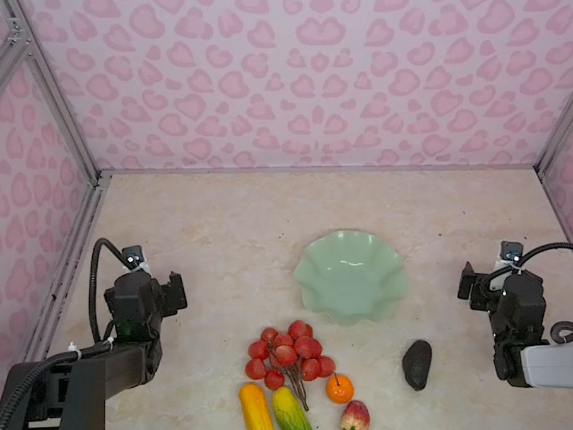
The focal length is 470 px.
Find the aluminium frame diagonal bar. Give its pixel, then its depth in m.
(14, 44), 0.914 m
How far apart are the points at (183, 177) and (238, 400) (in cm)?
61.2
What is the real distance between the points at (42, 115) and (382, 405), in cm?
93.5
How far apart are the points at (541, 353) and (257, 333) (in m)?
0.51
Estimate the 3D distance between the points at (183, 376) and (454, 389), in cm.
50.5
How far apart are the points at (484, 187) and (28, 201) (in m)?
1.07
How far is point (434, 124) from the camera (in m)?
1.17
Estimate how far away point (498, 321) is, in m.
0.78
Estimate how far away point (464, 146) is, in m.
1.22
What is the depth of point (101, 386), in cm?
48.9
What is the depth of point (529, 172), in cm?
124.5
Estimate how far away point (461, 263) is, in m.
1.05
